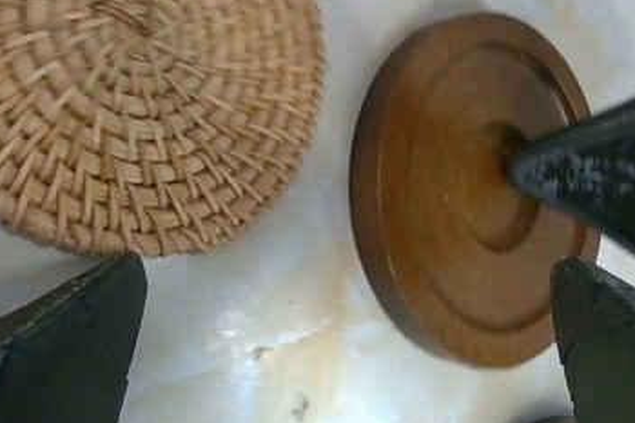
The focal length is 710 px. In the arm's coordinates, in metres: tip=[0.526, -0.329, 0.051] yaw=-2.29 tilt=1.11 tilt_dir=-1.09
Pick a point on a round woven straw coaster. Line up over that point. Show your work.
Round woven straw coaster: at (97, 15)
Where the gripper would land: (269, 274)
Offset right in the picture: about -0.047 m
Offset up in the picture: about 0.053 m
Picture right, in the arm's axes = (cos(yaw), sin(yaw)) = (cos(-2.29), sin(-2.29)) = (-0.659, -0.752)
Picture up, in the arm's axes = (-sin(yaw), cos(yaw)) = (0.752, -0.659)
Move = offset right * picture right + offset up * picture up = -0.047 * (-0.659, -0.752) + 0.053 * (0.752, -0.659) = (0.071, 0.000) m
Target = tip + move = (0.526, -0.329) + (0.071, 0.000) = (0.597, -0.329) m
Distance to move = sqrt(0.071^2 + 0.000^2) = 0.071 m
Already lined up (within 0.02 m)? 0.071 >= 0.02, so no
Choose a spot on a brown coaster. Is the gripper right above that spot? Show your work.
Brown coaster: at (459, 251)
Where the gripper would land: (269, 274)
Offset right in the picture: about 0.061 m
Offset up in the picture: about 0.007 m
Picture right, in the arm's axes = (cos(yaw), sin(yaw)) = (cos(-2.29), sin(-2.29)) = (-0.659, -0.752)
Picture up, in the arm's axes = (-sin(yaw), cos(yaw)) = (0.752, -0.659)
Move = offset right * picture right + offset up * picture up = 0.061 * (-0.659, -0.752) + 0.007 * (0.752, -0.659) = (-0.035, -0.050) m
Target = tip + move = (0.526, -0.329) + (-0.035, -0.050) = (0.491, -0.379) m
Distance to move = sqrt((-0.035)^2 + (-0.050)^2) = 0.061 m
Lined up (within 0.02 m)? 0.061 >= 0.02, so no
